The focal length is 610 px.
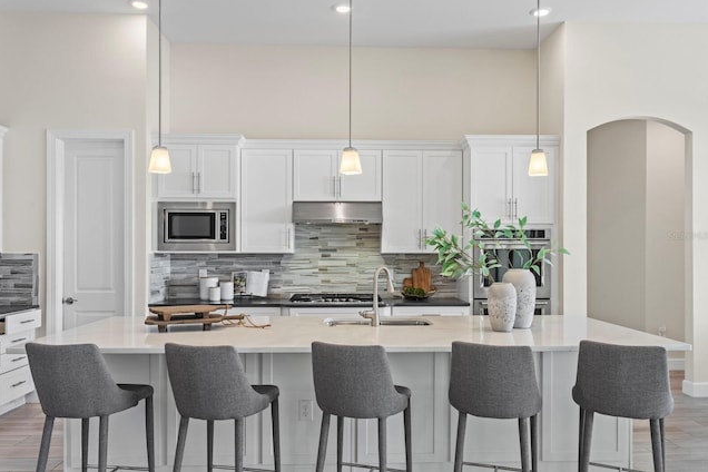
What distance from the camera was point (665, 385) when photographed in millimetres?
2739

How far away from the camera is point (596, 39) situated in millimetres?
5311

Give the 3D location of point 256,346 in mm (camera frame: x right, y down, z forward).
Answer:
(-473, 538, 2971)

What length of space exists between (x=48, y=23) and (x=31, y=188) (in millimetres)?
1397

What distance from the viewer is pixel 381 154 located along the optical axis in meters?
5.56

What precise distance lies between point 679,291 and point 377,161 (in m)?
3.52

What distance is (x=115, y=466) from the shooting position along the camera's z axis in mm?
3308

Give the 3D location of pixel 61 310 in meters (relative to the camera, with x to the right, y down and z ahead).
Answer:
(-2.48, 0.63, 5.19)

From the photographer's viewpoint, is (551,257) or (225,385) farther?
(551,257)

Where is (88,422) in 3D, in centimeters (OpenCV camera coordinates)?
(-131, 92, 301)

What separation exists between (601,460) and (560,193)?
254cm

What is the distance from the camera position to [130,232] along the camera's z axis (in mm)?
5160

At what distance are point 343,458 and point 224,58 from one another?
13.3 ft

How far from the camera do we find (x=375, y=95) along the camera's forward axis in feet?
19.6

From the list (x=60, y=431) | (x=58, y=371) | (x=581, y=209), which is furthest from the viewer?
(x=581, y=209)

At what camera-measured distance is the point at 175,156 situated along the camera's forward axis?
17.7 feet

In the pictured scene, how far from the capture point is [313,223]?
5.56 m

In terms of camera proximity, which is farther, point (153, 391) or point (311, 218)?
point (311, 218)

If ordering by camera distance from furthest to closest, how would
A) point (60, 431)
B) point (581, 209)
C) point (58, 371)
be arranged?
point (581, 209) → point (60, 431) → point (58, 371)

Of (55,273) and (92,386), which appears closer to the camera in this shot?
(92,386)

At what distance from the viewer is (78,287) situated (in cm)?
525

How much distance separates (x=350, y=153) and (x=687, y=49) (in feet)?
11.5

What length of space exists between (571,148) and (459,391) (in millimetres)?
3178
